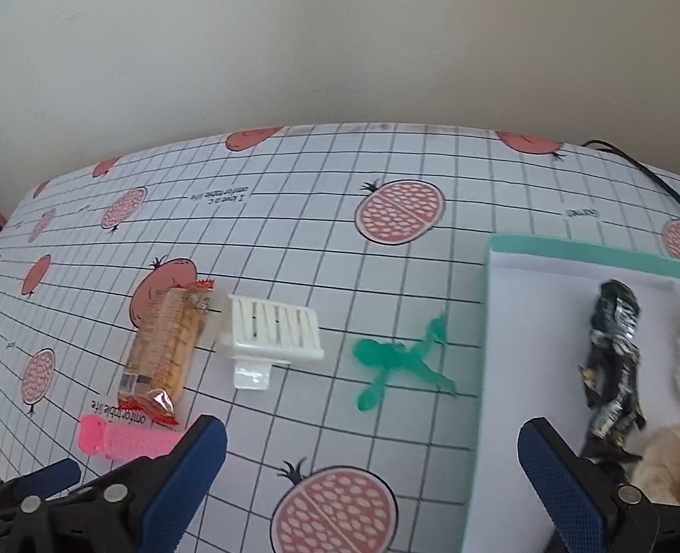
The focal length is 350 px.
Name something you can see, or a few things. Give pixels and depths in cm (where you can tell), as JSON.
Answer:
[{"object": "orange snack packet", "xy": [165, 355], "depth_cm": 19.8}, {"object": "black robot toy", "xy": [613, 352], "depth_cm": 13.3}, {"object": "teal-rimmed tray", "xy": [481, 369]}, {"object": "pink hair roller", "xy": [125, 435], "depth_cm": 16.6}]

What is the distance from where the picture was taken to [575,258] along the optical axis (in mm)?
182

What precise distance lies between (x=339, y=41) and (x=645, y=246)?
0.362m

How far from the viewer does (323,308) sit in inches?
8.66

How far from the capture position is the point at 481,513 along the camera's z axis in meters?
0.130

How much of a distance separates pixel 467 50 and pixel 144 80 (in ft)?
1.470

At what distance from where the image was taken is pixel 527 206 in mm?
236

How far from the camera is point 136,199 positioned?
0.361 m

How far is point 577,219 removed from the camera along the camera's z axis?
0.221m

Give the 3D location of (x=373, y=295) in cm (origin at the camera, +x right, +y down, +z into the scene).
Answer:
(2.1, 1.2, 21.8)

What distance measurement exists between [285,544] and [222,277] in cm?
18.5

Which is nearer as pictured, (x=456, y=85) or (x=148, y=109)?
(x=456, y=85)

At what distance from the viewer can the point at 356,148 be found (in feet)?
1.024

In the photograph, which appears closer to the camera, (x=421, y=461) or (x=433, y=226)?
(x=421, y=461)

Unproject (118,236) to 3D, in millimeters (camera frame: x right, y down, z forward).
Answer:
(-239, -49, 327)

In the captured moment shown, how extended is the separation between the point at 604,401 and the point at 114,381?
1.038ft

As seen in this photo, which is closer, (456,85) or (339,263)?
(339,263)

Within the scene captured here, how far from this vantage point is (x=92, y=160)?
58.1cm
